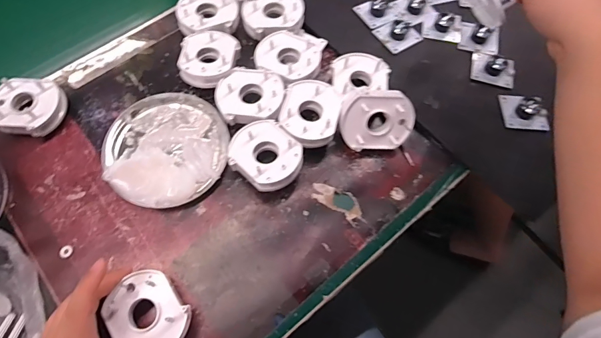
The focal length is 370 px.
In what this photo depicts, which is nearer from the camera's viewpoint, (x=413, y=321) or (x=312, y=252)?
(x=312, y=252)

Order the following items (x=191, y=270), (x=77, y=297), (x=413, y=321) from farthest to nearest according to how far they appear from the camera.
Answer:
(x=413, y=321)
(x=191, y=270)
(x=77, y=297)

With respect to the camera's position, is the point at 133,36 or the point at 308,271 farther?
the point at 133,36

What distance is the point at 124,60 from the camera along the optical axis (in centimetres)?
43.0

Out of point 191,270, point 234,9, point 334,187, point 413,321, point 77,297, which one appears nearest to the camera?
point 77,297

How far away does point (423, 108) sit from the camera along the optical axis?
1.394 feet

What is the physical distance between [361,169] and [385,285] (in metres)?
0.844

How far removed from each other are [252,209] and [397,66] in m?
0.237

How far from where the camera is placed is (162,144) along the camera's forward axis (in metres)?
0.385

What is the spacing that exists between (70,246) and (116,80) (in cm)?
19.3

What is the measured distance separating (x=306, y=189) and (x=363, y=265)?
91 mm

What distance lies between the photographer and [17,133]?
0.373 metres

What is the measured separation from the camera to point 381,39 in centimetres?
45.7

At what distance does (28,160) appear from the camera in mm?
373

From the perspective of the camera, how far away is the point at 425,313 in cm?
110.3

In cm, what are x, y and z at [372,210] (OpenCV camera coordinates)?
(7.1, 4.1, 38.3)

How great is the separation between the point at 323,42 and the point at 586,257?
32.1 cm

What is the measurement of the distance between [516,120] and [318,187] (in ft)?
0.756

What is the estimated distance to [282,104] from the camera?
383 millimetres

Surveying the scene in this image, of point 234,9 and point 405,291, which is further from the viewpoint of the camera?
point 405,291

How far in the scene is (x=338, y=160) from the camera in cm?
40.1

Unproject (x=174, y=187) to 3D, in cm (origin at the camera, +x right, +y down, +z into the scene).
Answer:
(-12.5, 1.8, 36.0)

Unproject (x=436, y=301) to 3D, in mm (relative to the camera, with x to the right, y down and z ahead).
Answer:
(376, 368, 1097)
